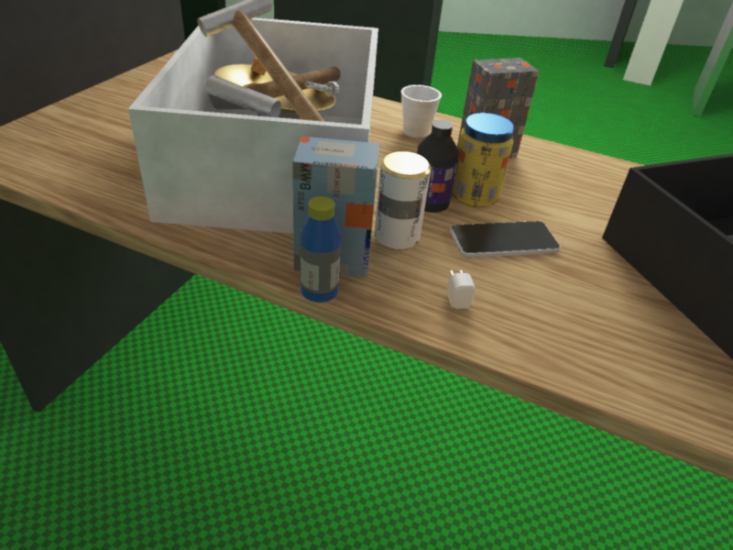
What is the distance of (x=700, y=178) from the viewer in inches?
34.01

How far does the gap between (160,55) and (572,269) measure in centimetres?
102.0

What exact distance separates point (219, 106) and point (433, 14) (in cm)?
123.5

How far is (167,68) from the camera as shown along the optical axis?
0.835 meters

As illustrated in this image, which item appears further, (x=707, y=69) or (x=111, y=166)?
(x=707, y=69)

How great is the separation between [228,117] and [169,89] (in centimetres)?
17.4

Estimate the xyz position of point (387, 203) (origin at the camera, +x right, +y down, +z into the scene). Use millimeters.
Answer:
(27, -95, 782)

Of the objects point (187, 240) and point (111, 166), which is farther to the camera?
point (111, 166)

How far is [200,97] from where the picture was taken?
39.11 inches

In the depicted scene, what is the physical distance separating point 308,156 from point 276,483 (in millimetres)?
805

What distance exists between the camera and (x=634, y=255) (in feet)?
2.714

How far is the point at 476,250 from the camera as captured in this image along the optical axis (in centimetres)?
82.4

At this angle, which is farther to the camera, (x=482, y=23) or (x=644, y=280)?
(x=482, y=23)

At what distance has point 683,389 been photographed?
66.3 cm

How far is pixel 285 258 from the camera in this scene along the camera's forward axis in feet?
2.608

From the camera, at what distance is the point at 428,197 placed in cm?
89.0

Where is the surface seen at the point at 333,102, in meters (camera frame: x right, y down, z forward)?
(-0.052, -0.279, 0.948)
